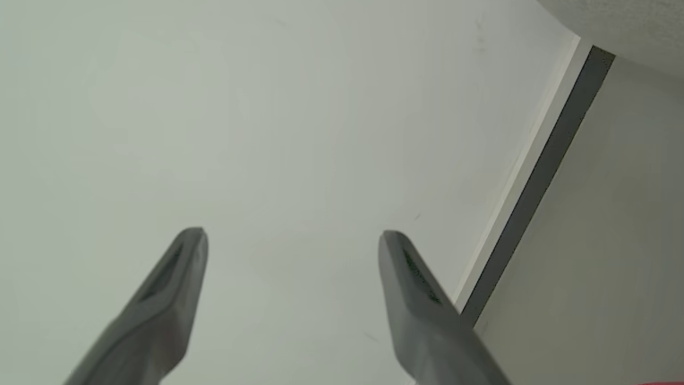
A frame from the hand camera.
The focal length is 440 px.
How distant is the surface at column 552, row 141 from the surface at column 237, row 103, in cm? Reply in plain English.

The actual distance between the surface at column 237, row 103 and the surface at column 552, row 141 is close to 48.4 cm.

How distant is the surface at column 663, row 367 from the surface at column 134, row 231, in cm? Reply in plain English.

The actual distance between the surface at column 134, row 231 and the surface at column 663, row 367 is close to 74.1 cm.

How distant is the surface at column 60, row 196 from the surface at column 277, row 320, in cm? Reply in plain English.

The actual distance between the surface at column 277, row 320 and the surface at column 60, row 196 is close to 42.9 cm.

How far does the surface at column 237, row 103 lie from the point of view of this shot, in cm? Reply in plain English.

The distance between the lens and the surface at column 237, row 103 is 61.5 cm.

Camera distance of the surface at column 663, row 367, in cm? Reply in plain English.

The camera is separated from the surface at column 663, row 367 by 52.2 cm.

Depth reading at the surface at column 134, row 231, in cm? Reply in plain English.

From where the picture was taken, the surface at column 134, row 231 is about 68.0 cm away.

